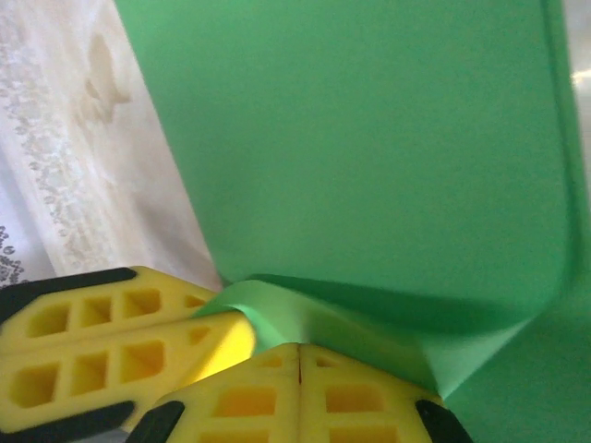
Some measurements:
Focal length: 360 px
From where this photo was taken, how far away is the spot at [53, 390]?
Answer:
Roughly 3.5 in from the viewpoint.
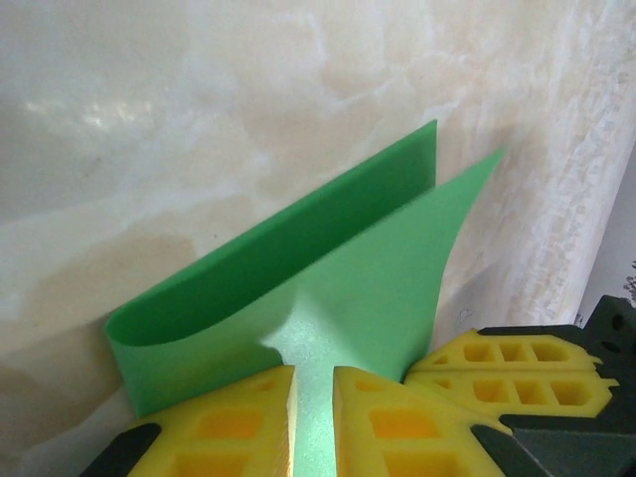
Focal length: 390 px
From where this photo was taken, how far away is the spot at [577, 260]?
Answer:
Roughly 15.6 in from the viewpoint.
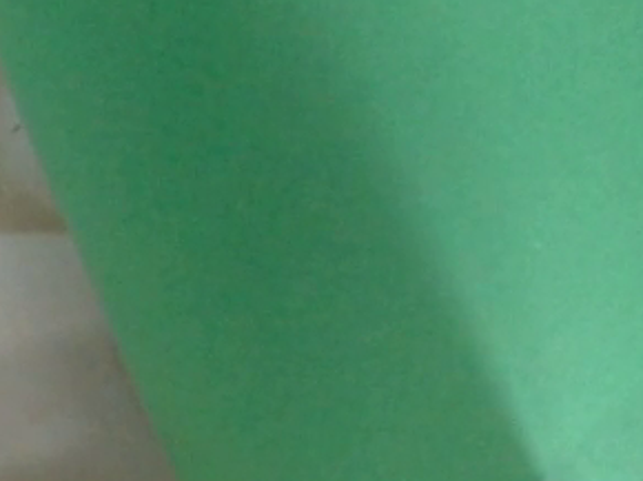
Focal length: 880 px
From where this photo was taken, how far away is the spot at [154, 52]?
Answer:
Roughly 2.7 in from the viewpoint.
